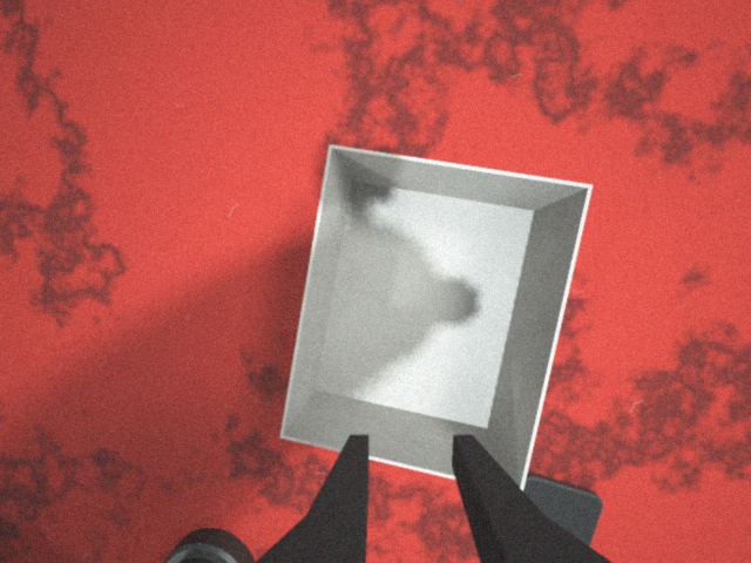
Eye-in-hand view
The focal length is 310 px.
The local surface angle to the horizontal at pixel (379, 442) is 90°.
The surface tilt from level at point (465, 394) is 0°.
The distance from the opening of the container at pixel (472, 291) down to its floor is 8 cm.
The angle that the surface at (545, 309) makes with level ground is 90°.
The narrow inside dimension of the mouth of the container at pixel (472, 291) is 16 cm.
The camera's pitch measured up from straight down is 6°.
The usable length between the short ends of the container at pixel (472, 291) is 19 cm.
